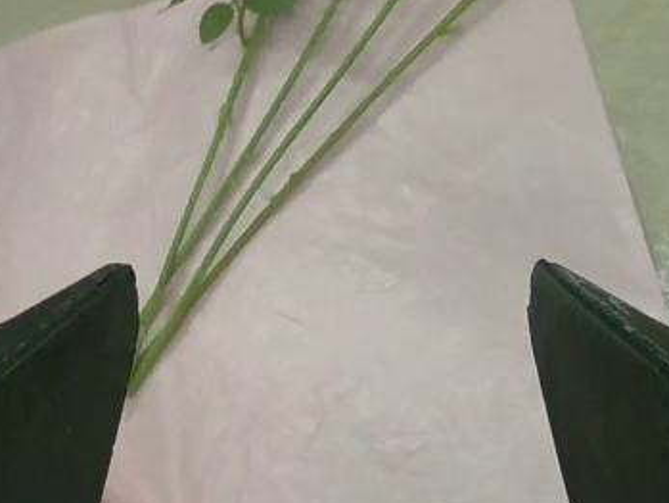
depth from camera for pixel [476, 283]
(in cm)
39.4 cm.
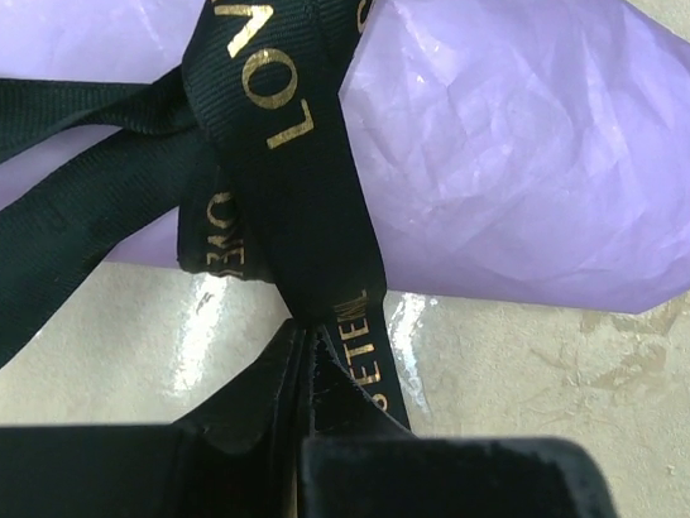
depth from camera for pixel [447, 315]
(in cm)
16.2 cm.
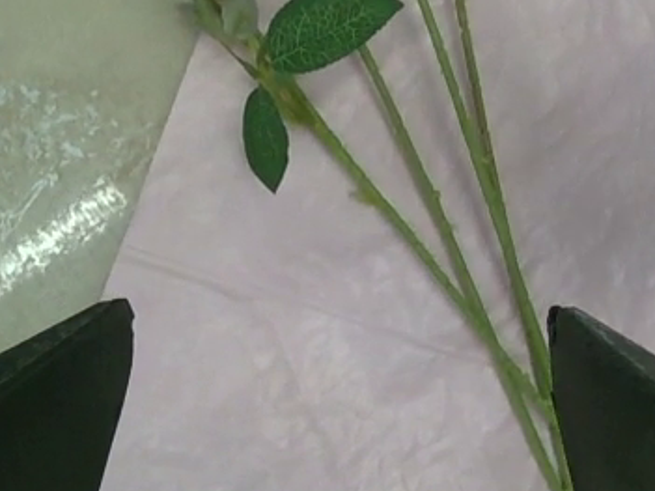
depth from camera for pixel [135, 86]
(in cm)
33.9 cm.
